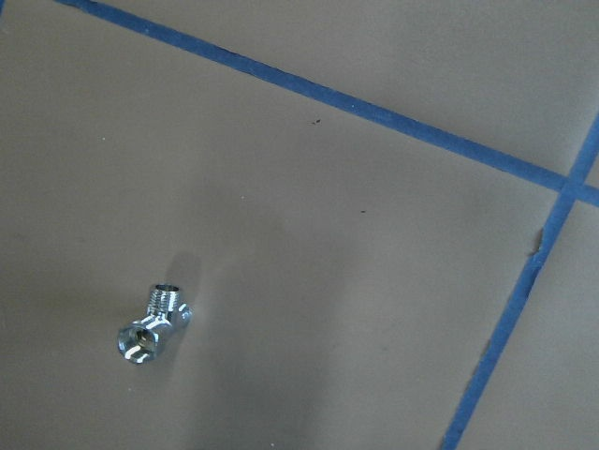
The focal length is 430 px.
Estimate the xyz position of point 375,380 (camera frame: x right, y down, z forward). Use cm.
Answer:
(5.0, 10.4, 28.7)

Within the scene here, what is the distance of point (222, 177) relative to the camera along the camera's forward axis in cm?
29.0

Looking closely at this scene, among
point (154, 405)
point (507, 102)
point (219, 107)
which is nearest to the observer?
point (507, 102)

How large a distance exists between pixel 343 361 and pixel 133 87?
0.233 metres

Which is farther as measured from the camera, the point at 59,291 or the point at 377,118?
the point at 59,291

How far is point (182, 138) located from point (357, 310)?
165mm

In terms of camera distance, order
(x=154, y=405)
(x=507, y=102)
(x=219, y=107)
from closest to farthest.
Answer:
(x=507, y=102)
(x=219, y=107)
(x=154, y=405)

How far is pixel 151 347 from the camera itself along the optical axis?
10.02 inches

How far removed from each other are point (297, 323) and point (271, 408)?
0.063 m

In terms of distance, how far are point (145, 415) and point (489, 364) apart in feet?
0.790

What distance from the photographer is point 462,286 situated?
0.901ft

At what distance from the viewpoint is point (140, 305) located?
1.002 feet

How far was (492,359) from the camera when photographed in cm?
27.6

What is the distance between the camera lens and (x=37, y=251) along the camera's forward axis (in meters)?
0.314

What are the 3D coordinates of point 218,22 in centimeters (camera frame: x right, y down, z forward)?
(-5.4, -13.1, 28.2)

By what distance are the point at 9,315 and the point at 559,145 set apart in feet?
1.292

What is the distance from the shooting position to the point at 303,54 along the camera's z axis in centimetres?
27.7

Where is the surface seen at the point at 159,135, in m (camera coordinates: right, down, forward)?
(-0.096, -0.060, 0.294)

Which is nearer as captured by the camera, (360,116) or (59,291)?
(360,116)

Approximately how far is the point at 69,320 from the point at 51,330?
18mm

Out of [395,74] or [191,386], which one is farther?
[191,386]

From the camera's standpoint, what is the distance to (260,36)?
279 millimetres

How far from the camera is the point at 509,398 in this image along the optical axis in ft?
0.908
